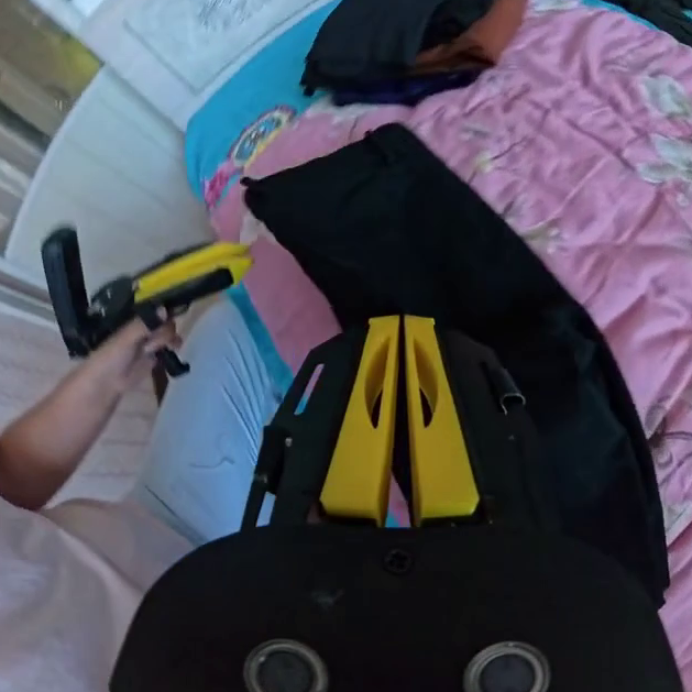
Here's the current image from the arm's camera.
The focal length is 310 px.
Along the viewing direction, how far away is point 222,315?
Close to 17.7 inches.
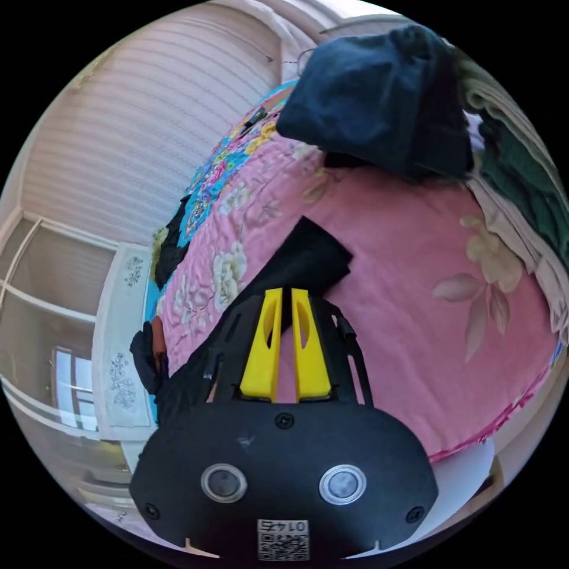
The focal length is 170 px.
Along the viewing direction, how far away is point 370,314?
Close to 5.9 inches.
